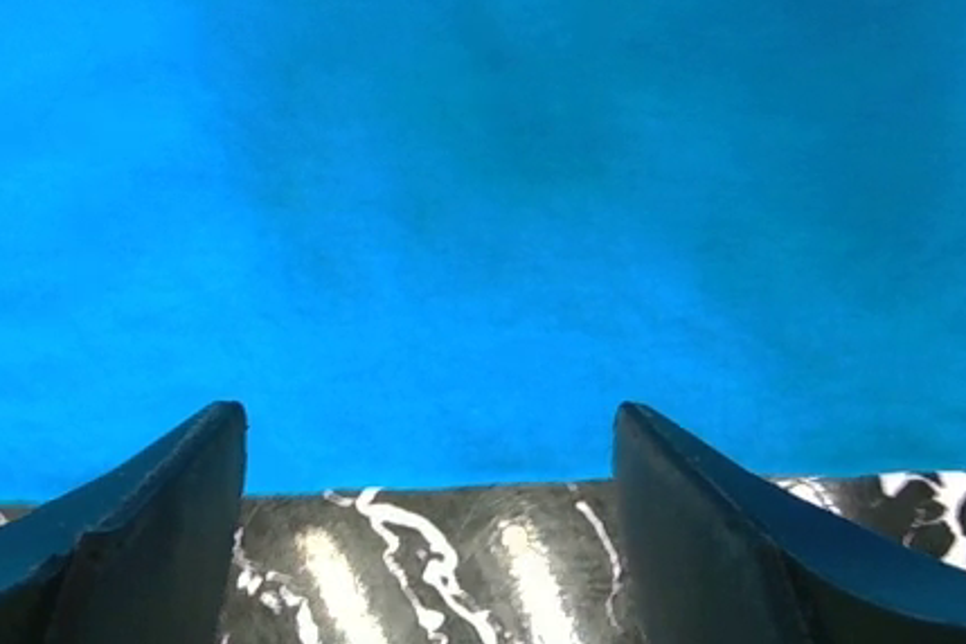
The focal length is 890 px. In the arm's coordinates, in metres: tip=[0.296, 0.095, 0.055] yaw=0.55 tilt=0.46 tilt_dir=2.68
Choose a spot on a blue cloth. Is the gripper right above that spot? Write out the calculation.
Blue cloth: pixel (440, 111)
Going straight down, the gripper lands at: (482, 307)
Offset right in the image ≈ -0.009 m
Offset up in the image ≈ 0.042 m
Image right, in the arm's axes = (cos(yaw), sin(yaw)) = (cos(0.55), sin(0.55)) = (0.853, 0.523)
Image up, in the arm's axes = (-sin(yaw), cos(yaw)) = (-0.523, 0.853)
Move = offset right · image right + offset up · image up = -0.009 · (0.853, 0.523) + 0.042 · (-0.523, 0.853) = (-0.030, 0.031) m
Goal = tip + move = (0.296, 0.095) + (-0.030, 0.031) = (0.266, 0.126) m
Distance to move = √((-0.030)² + 0.031²) = 0.043 m
Lined up (within 0.02 m)? 0.043 ≥ 0.02, so no
